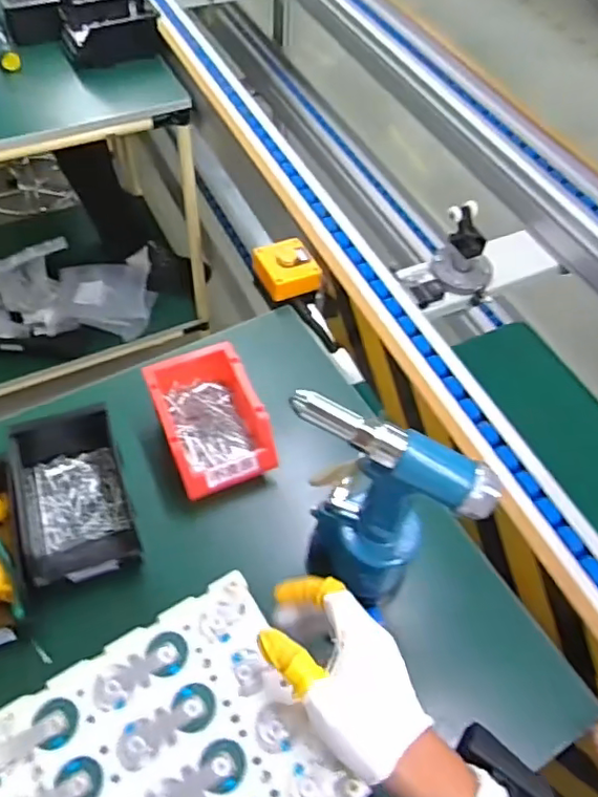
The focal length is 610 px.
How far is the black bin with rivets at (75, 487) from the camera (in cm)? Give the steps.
Opposite edges: (46, 418), (87, 580)
Real size ≈ 17.7 cm
Size in the image = √((87 - 46)² + (580 - 418)²) = 167 px
Depth = focal length × real size / size in the image = 610 × 17.7 / 167 = 64.7 cm
